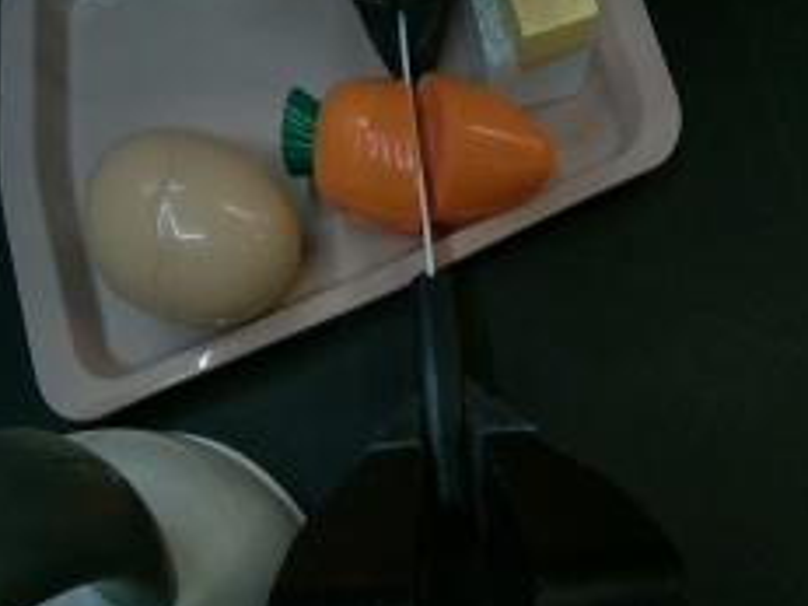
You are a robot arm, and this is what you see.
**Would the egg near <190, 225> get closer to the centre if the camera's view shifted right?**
no

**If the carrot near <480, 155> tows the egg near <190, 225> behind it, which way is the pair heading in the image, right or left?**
right

